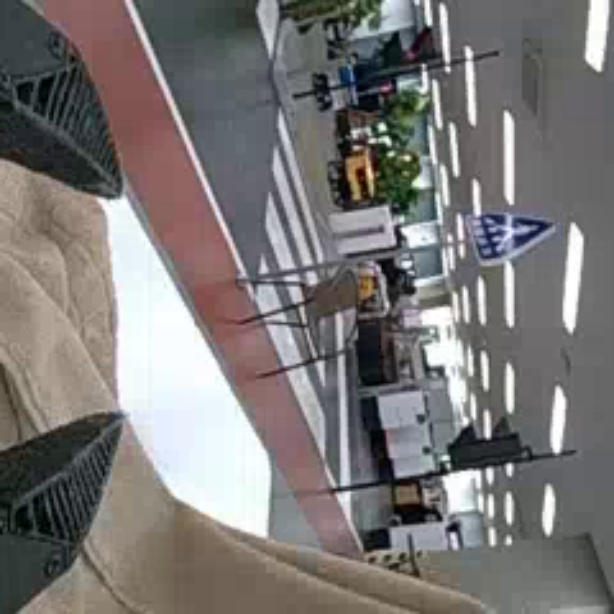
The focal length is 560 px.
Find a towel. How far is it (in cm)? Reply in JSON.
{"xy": [144, 543], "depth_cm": 45.3}
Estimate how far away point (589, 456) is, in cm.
570.4
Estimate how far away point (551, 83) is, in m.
4.969
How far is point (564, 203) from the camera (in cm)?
523.9
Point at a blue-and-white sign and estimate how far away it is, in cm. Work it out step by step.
Pixel: (505, 234)
Opposite edges: (472, 239), (543, 239)
Apparent span = 543 − 472 = 71 px
True span ≈ 42.1 cm
Distance from the camera = focal length × true span ÷ apparent span = 560 × 42.1 ÷ 71 = 332.1 cm
